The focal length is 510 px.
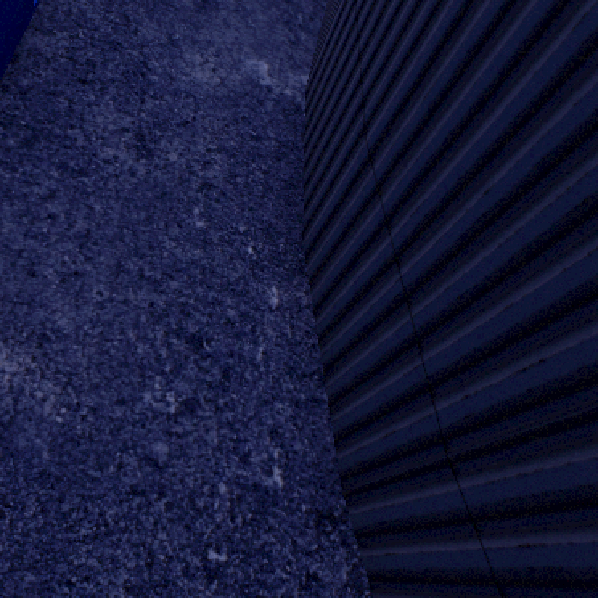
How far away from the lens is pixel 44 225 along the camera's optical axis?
279cm

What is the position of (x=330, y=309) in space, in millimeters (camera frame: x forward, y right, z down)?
(2868, 169, 45)

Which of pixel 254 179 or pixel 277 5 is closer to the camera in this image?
pixel 254 179

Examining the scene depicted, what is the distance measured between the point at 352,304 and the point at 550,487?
1.29m

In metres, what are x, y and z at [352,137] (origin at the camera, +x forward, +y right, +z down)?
(2.66, 0.28, -0.86)

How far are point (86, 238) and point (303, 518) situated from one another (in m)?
1.86

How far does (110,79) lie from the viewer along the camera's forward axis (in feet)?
11.1

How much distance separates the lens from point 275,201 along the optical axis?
3377 mm

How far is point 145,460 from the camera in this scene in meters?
2.47

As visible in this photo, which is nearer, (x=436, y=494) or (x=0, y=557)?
(x=436, y=494)

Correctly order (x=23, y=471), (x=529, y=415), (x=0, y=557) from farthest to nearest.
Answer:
(x=23, y=471) > (x=0, y=557) > (x=529, y=415)

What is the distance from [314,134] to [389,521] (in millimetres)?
2401

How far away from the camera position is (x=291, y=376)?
9.46ft

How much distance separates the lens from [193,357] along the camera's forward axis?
275cm

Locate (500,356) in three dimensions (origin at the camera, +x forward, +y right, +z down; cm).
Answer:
(162, 62, 17)

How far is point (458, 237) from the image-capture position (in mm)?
1802

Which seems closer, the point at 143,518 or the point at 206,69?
the point at 143,518

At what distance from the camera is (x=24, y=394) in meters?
2.42

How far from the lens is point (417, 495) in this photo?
209 centimetres

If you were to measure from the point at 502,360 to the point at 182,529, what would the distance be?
1624 mm

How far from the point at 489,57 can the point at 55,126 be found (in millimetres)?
2611

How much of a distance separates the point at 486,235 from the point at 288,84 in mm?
2796

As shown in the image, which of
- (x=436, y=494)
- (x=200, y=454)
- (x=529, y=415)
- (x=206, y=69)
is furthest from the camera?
(x=206, y=69)
